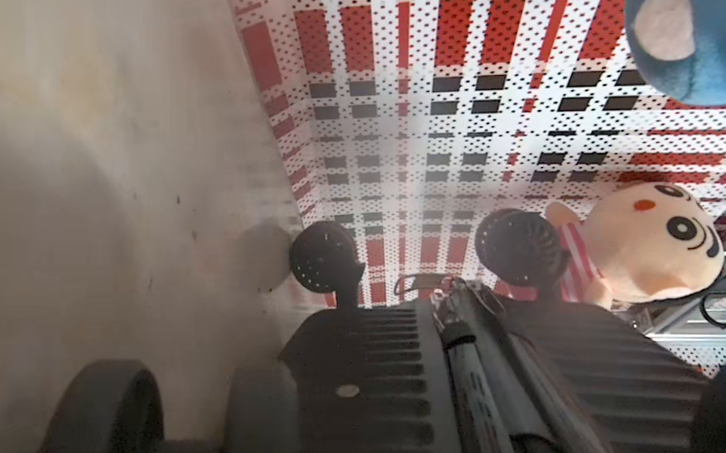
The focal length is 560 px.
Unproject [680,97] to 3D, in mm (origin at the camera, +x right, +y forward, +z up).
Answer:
(146, 299, 59)

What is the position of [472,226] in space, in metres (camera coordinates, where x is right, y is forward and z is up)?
(0.114, 0.665, 0.002)

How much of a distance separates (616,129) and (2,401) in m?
0.516

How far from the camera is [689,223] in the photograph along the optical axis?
0.528m

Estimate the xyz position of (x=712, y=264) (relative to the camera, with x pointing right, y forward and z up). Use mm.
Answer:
(273, 520, -27)

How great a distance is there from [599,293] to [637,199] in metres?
0.085

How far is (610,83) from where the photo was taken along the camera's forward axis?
470 mm

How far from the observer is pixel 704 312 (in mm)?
742

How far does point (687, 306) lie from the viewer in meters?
0.755

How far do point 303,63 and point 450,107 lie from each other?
0.134 metres

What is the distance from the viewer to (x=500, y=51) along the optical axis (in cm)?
43.7

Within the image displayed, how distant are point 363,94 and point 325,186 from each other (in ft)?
0.442

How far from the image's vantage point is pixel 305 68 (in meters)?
0.440

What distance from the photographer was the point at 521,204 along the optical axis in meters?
0.625

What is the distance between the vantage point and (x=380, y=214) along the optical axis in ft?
2.081

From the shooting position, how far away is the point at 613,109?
1.636 ft
